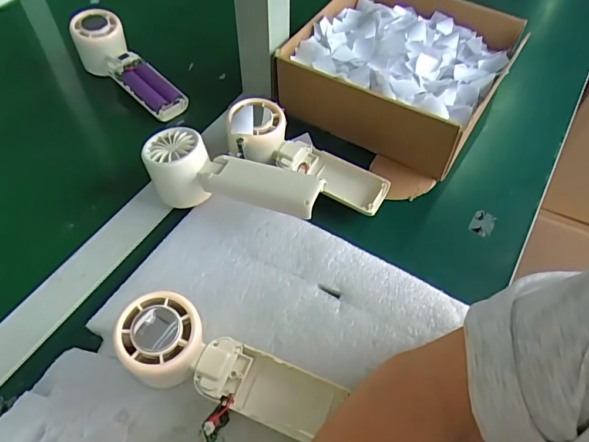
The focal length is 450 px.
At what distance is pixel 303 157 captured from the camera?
435mm

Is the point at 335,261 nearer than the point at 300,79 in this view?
Yes

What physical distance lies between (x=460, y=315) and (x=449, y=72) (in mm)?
253

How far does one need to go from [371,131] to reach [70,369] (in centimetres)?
33.5

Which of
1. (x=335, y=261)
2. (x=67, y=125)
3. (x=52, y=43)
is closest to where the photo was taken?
(x=335, y=261)

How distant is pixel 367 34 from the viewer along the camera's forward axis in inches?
18.87

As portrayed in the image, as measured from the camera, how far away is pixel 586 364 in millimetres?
212

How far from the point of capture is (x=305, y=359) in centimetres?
33.7

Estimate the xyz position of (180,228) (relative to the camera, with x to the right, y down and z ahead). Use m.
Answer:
(-0.103, 0.007, 0.404)

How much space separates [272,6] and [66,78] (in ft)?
1.66

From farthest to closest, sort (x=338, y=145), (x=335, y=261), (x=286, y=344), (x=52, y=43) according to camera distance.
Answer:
(x=52, y=43)
(x=338, y=145)
(x=335, y=261)
(x=286, y=344)

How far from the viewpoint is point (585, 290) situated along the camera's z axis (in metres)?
0.23

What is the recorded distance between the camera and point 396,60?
0.45 metres

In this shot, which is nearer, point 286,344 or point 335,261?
point 286,344

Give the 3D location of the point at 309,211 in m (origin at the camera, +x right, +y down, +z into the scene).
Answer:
(0.012, -0.008, 0.358)

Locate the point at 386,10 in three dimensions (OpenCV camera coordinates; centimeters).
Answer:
(10.4, -23.6, 50.5)

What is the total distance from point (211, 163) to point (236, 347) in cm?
16.4

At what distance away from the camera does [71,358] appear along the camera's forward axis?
336 millimetres

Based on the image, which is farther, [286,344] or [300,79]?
[300,79]

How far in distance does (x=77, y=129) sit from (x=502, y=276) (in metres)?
0.74

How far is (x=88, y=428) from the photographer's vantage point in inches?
12.18

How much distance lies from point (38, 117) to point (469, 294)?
748mm

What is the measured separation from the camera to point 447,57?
1.554 ft
